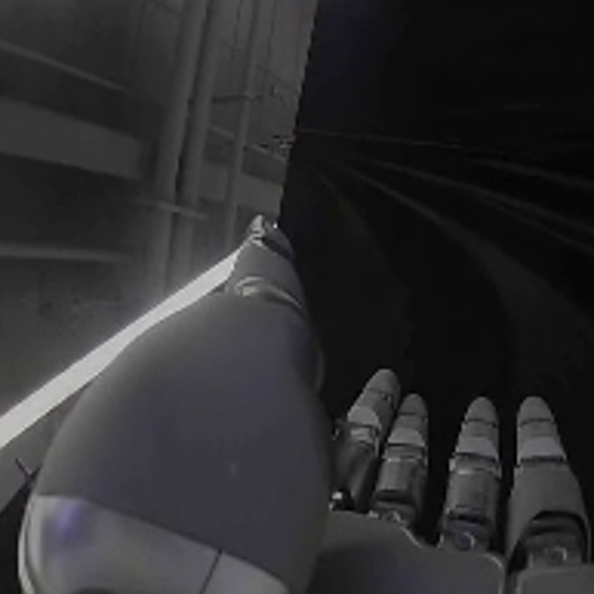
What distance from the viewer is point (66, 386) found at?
1403mm

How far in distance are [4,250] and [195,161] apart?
105.5 centimetres

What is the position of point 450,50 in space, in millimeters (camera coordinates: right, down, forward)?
(467, -589, 1124)

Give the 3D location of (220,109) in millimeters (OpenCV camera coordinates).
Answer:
(-431, -842, 2223)

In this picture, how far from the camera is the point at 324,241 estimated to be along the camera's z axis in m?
1.16

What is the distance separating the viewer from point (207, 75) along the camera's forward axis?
207.1 centimetres

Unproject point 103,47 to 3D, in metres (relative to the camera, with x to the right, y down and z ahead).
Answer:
(-1.054, -1.076, 1.961)

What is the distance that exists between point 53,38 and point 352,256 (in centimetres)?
182.3

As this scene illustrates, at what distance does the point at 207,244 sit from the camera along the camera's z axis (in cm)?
230.4

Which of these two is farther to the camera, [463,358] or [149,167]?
[149,167]

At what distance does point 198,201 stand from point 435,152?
1.47 metres

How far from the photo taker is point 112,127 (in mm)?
2102

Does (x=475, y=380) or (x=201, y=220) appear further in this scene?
(x=201, y=220)

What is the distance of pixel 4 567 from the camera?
0.75 m

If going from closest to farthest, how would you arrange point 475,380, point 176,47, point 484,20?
1. point 475,380
2. point 484,20
3. point 176,47

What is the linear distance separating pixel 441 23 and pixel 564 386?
939 millimetres

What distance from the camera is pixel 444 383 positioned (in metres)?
0.83

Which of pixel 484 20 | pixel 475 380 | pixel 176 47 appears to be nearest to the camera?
pixel 475 380

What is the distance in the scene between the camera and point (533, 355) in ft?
2.46

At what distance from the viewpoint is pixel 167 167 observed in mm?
2022

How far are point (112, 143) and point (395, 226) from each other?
158.8 centimetres

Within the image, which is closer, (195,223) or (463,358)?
(463,358)

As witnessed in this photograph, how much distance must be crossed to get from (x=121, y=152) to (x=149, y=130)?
1.008 feet
